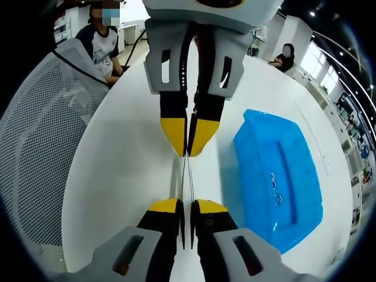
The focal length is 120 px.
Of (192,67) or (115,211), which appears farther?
(192,67)

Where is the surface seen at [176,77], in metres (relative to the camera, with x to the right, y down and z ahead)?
(-0.010, -0.050, 0.085)

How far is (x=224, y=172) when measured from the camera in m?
0.150

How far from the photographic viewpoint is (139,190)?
0.123 meters

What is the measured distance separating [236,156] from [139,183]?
0.430 feet

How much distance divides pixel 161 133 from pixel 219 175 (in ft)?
0.309

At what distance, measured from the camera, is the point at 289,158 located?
16.3 centimetres

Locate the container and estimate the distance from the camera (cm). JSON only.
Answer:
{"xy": [279, 176], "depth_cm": 15.4}

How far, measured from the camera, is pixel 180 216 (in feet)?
0.316

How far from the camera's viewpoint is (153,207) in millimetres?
85

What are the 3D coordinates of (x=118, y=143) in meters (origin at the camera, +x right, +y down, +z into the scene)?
(-0.097, 0.000, 0.149)

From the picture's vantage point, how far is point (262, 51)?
2710mm

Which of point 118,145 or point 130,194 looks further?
point 118,145

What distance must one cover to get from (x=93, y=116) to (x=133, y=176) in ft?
0.452

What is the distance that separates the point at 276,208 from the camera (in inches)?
4.92

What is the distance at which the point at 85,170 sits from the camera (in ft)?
0.394

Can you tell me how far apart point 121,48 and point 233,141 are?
376.0cm

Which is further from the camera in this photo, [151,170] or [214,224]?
[151,170]
